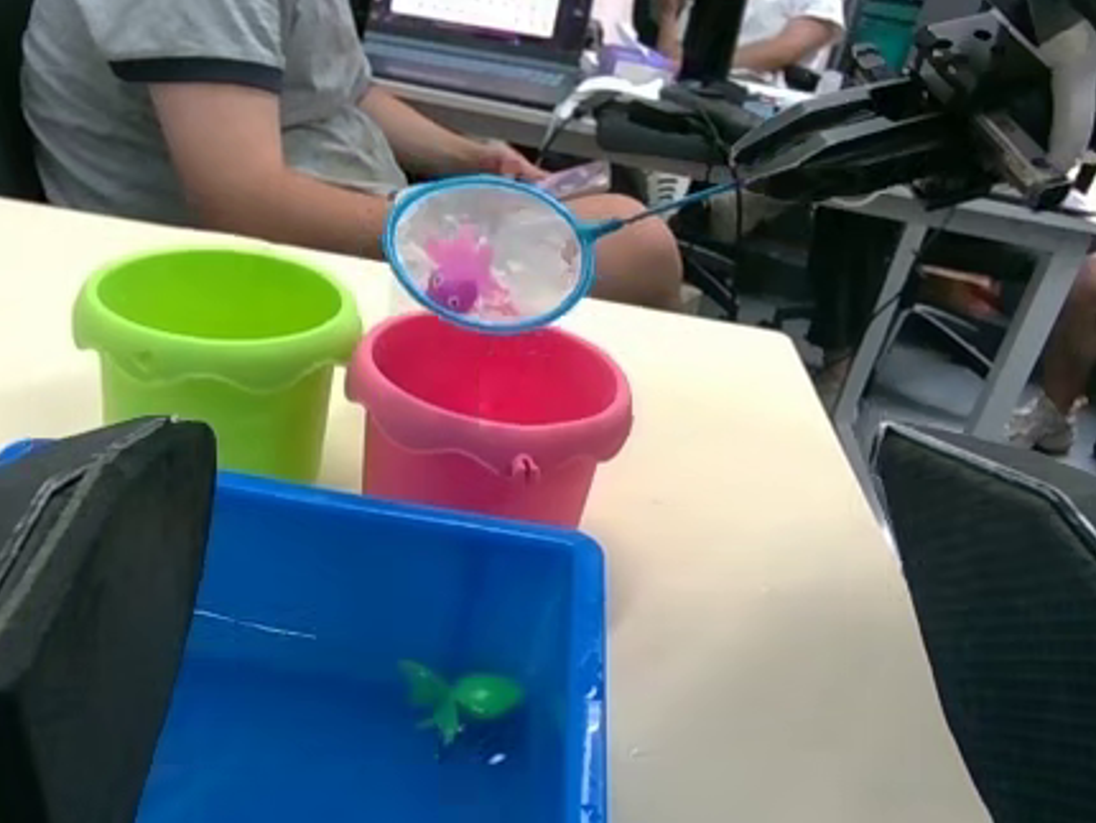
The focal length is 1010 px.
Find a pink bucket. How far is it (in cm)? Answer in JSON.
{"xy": [472, 429], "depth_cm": 37.9}
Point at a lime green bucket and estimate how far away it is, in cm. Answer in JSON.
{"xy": [194, 347], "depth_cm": 39.6}
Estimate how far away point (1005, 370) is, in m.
1.354
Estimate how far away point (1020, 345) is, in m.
1.340
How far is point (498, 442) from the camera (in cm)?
37.8
